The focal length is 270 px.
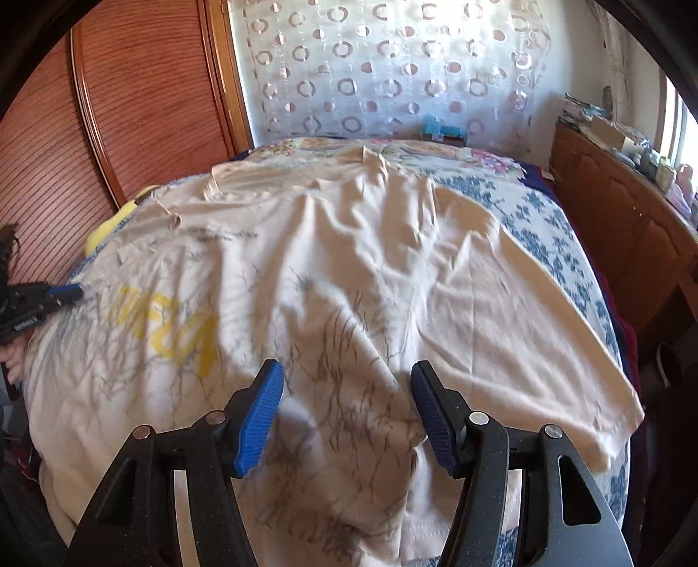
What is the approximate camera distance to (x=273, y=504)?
0.290 feet

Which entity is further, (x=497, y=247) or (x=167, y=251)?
(x=167, y=251)

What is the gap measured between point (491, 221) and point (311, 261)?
0.156 metres

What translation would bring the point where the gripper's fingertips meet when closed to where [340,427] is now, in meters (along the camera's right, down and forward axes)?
(-0.004, 0.018, -0.021)

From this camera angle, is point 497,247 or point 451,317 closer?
point 451,317

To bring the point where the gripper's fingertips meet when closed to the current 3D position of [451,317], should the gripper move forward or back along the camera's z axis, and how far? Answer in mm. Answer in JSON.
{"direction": "forward", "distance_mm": 23}

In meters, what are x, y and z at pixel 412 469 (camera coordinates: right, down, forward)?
(0.026, 0.066, 0.089)

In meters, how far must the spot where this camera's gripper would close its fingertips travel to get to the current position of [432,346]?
0.048

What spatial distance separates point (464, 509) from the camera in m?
0.044

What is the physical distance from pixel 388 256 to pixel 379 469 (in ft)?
0.440

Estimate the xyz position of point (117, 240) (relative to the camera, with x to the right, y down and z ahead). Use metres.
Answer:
(-0.330, -0.086, 0.283)

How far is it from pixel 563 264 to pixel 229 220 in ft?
1.053

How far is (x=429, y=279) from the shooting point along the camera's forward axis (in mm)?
172

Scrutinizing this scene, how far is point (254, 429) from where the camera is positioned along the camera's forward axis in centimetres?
7.8

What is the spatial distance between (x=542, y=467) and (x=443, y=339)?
0.315 feet

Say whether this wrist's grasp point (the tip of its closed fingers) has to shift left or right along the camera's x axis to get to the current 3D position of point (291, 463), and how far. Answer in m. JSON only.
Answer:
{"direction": "left", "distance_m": 0.025}

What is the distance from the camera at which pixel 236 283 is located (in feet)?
0.607

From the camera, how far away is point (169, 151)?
790 millimetres

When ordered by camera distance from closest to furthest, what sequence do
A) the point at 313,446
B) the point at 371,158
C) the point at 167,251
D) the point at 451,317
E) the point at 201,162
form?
the point at 313,446 → the point at 451,317 → the point at 167,251 → the point at 371,158 → the point at 201,162

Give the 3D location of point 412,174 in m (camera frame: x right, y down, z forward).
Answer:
(0.072, -0.137, 0.270)

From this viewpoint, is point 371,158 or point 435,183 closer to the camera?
point 435,183

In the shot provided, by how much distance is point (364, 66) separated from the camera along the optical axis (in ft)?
4.380

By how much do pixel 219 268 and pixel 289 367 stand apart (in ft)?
0.379

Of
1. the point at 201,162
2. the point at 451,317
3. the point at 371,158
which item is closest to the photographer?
the point at 451,317

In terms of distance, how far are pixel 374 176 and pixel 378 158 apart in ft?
0.138

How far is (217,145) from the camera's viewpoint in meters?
1.042

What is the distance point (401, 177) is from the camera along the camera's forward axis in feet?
0.885
